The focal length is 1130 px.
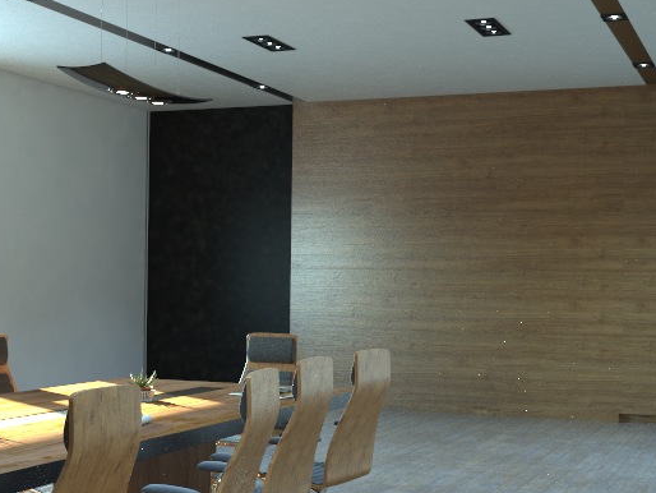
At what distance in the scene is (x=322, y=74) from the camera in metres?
12.1

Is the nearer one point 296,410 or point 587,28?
point 296,410

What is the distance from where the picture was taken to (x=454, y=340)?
13.1 m

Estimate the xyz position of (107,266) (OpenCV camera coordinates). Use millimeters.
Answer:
(-2725, 247, 14008)

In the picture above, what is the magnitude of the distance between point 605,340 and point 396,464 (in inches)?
163

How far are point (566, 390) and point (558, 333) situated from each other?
0.63 metres

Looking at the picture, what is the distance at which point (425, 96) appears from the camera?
43.9 ft

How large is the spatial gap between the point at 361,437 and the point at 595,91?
7470 mm

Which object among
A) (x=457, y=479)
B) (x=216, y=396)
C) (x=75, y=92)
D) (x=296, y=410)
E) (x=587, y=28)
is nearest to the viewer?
(x=296, y=410)

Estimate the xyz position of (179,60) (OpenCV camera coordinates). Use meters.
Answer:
(-1.50, -1.87, 11.47)

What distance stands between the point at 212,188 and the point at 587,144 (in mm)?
4769

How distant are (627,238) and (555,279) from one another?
0.90 meters

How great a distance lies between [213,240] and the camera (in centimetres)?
1447

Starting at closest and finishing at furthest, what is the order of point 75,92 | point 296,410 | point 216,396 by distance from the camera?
point 296,410 < point 216,396 < point 75,92

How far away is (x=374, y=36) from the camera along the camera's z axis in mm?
10233

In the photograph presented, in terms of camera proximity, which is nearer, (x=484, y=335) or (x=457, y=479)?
(x=457, y=479)

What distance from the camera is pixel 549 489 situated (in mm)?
8195

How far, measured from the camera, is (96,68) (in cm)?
592

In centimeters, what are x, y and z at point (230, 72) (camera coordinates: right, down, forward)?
(-104, -185, 1207)

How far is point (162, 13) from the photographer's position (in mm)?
9480

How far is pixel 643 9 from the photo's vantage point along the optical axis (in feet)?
29.9

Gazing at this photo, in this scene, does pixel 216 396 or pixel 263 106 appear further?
pixel 263 106

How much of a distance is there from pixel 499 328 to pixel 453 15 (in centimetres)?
462
